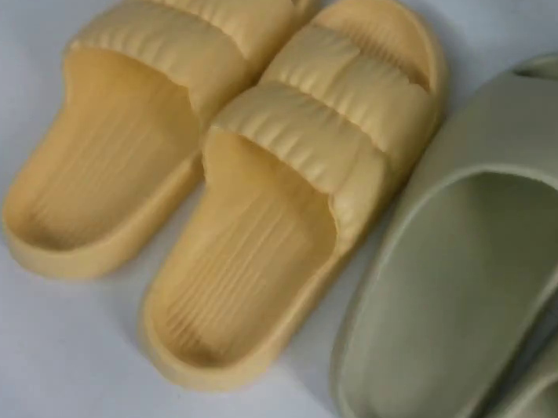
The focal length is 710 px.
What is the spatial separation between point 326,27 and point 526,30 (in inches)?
4.86

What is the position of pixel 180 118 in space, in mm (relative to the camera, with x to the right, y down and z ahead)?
(-57, -54, 429)

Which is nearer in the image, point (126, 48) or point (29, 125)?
point (126, 48)

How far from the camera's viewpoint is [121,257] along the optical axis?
1.338ft

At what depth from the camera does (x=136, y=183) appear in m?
0.43

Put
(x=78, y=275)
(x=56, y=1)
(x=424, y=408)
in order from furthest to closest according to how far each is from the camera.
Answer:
(x=56, y=1) > (x=78, y=275) > (x=424, y=408)

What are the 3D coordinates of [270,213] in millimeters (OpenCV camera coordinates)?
(-4, 2, 365)

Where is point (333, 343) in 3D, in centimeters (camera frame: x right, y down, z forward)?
(2.8, 7.1, 37.4)

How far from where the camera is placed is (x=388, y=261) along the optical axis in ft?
1.08

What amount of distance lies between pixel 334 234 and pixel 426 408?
0.314 feet

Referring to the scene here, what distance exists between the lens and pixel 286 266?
14.04 inches

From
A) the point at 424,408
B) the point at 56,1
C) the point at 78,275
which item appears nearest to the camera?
the point at 424,408

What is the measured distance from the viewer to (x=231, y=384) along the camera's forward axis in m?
0.35

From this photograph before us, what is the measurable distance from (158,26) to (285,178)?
0.11 m

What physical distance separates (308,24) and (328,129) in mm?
89

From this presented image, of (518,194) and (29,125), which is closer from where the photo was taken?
(518,194)

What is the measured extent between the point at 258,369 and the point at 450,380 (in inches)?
3.71

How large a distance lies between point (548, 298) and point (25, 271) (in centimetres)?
29.1

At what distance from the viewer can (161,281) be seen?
1.189 ft

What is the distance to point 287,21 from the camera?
0.41 metres

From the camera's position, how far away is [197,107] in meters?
0.38

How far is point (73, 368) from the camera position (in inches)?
15.99

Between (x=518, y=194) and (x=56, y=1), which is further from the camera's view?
(x=56, y=1)
